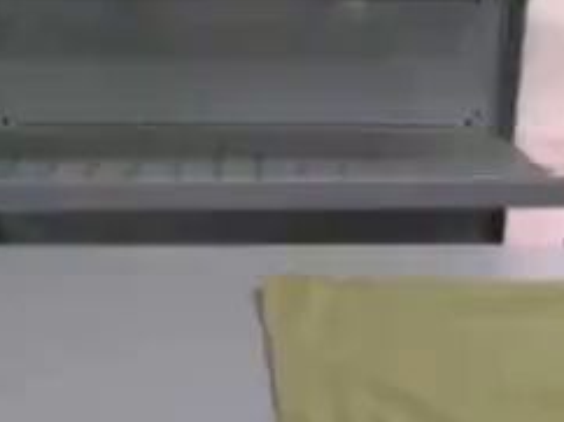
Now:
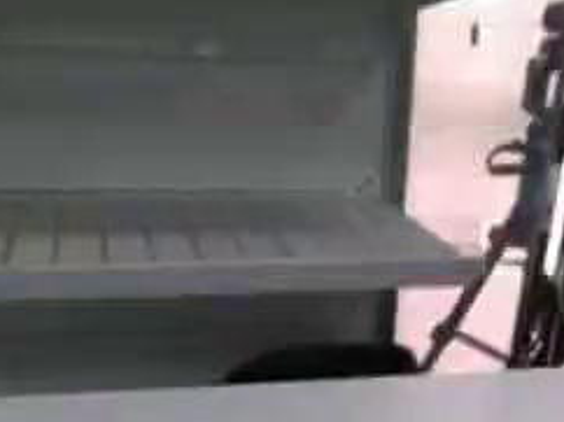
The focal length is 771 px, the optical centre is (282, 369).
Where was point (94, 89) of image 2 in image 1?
[220, 28]
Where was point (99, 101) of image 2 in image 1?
[224, 39]
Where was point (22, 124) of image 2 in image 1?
[155, 63]
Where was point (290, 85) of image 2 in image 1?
[404, 19]
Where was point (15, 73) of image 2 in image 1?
[150, 15]
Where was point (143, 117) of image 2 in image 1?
[264, 54]
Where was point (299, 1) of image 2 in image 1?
out of view
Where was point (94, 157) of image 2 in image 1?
[219, 92]
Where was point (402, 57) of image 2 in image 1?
out of view
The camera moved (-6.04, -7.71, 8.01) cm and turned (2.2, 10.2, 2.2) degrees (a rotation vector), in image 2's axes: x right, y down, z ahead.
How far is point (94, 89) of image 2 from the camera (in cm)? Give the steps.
Match in image 1: (220, 28)
Lens distortion: small
Without the rotation = (220, 28) rotated by (-2.2, -10.2, -2.2) degrees = (68, 58)
Shift in y = 58 − 89 = -31 px
Pixels from centre = 58 − 369 = -311 px
Depth = (focal length × move down − pixels from centre × move ahead) ÷ shift = (771 × (-7.71) − (-311) × 8.01) ÷ (-31) = (-5944.41 − (-2491.11)) ÷ (-31) = -3453.3 ÷ (-31) = 111.4 cm
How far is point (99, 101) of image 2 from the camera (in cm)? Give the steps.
Match in image 1: (224, 39)
Lens distortion: small
Without the rotation = (224, 39) rotated by (-2.2, -10.2, -2.2) degrees = (72, 69)
Shift in y = 69 − 101 = -32 px
Pixels from centre = 69 − 369 = -300 px
Depth = (focal length × move down − pixels from centre × move ahead) ÷ shift = (771 × (-7.71) − (-300) × 8.01) ÷ (-32) = (-5944.41 − (-2403)) ÷ (-32) = -3541.41 ÷ (-32) = 110.7 cm
